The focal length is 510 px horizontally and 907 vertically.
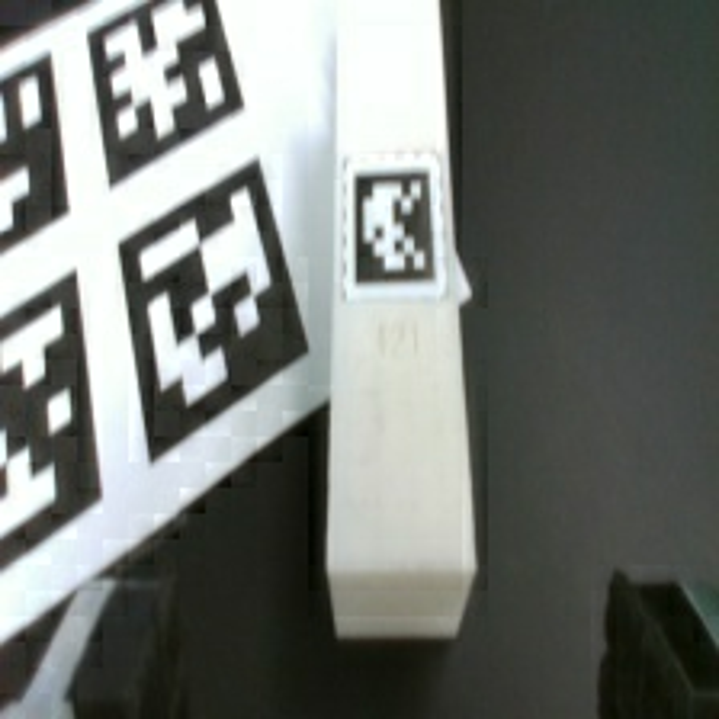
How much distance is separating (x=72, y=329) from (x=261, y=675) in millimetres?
87

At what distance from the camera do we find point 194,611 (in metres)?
0.13

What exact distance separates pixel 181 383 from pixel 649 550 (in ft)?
0.43

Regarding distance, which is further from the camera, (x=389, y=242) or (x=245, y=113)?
(x=245, y=113)

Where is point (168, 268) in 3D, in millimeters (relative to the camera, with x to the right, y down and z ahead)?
(-63, -16, 163)

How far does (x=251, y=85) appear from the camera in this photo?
0.613ft

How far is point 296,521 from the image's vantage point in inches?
5.41

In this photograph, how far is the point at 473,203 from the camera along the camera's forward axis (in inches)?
6.62

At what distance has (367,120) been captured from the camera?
140mm

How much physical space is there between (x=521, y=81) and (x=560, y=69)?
0.049 feet

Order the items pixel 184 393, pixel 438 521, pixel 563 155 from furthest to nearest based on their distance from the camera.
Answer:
pixel 563 155 > pixel 184 393 > pixel 438 521

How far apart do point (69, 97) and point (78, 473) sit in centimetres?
8.8

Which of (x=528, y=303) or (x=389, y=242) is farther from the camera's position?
(x=528, y=303)

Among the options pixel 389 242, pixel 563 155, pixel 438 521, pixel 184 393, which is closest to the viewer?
pixel 438 521

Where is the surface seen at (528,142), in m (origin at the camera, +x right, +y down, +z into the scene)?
(0.056, -0.041, 0.175)

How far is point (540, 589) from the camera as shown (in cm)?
13.1

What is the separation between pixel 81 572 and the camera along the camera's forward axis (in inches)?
5.30

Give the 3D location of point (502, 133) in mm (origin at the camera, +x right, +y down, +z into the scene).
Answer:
(48, -43, 177)

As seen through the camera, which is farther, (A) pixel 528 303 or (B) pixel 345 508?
(A) pixel 528 303

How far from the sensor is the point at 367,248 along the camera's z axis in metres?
0.13

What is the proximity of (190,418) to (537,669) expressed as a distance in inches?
3.97

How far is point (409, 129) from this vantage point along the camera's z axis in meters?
0.14

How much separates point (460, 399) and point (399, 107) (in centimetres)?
5.3
